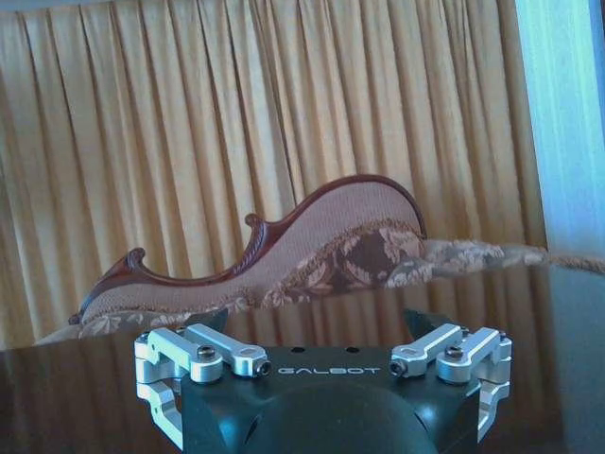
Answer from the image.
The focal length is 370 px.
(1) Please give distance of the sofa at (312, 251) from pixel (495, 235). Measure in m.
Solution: 1.39 metres
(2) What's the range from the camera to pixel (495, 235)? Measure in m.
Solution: 2.36 metres
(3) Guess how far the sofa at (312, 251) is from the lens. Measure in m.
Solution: 1.67 metres
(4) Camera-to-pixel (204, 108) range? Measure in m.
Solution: 2.22 metres
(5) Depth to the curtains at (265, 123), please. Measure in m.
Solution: 2.21 metres
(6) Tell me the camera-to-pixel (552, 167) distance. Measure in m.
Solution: 1.83 metres
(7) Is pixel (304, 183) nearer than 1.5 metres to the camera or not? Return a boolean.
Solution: false
